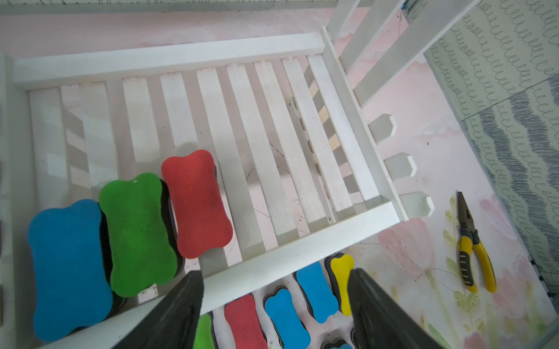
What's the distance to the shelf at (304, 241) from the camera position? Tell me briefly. Maybe 159 millimeters.
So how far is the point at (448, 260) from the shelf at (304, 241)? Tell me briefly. Around 356 millimeters, point to point.
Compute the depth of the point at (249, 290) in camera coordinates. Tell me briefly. The camera is 143 millimeters from the point at (249, 290).
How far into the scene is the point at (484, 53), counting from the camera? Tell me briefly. 440 millimeters.
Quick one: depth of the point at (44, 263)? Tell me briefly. That's 116 millimeters.
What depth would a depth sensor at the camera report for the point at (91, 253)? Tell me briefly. It's roughly 122 millimeters from the lens.
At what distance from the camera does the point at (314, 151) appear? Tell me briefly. It's roughly 196 millimeters from the lens.
